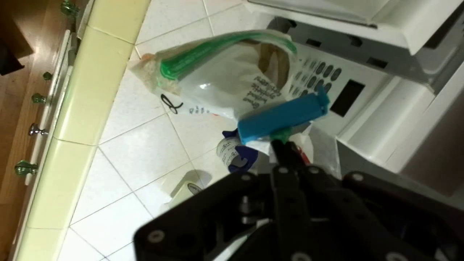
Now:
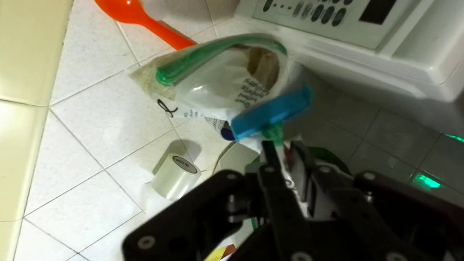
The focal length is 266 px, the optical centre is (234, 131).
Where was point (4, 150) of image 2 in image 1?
[63, 176]
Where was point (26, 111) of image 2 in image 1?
[81, 149]
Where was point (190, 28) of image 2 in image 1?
hidden
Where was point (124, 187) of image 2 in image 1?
[147, 206]
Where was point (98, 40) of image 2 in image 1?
[138, 98]
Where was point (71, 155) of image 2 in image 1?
[109, 180]
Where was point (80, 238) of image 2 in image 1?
[108, 245]
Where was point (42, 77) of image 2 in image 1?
[96, 124]
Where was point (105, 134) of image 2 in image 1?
[136, 165]
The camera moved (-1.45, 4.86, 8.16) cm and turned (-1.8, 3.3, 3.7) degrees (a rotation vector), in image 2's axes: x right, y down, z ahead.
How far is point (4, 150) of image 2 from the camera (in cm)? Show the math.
Match in image 1: (63, 176)
Lens distortion: small
With the camera's turn undone = (63, 176) rotated by (1.8, -3.3, -3.7) degrees = (45, 181)
Disparity in x = 45 − 4 = 41 px
Pixels from centre = 45 − 234 = -189 px
Depth = (focal length × move right − pixels from centre × move ahead) / disparity = (266 × (-1.45) − (-189) × 8.16) / 41 = (-385.7 − (-1542.24)) / 41 = 1156.54 / 41 = 28.2 cm
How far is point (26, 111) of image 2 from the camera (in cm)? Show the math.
Match in image 1: (81, 149)
Lens distortion: small
With the camera's turn undone = (81, 149) rotated by (1.8, -3.3, -3.7) degrees = (62, 152)
Disparity in y = 152 − 111 = 41 px
Pixels from centre = 152 − 131 = 21 px
Depth = (focal length × move down − pixels from centre × move ahead) / disparity = (266 × 4.86 − 21 × 8.16) / 41 = (1292.76 − 171.36) / 41 = 1121.4 / 41 = 27.4 cm
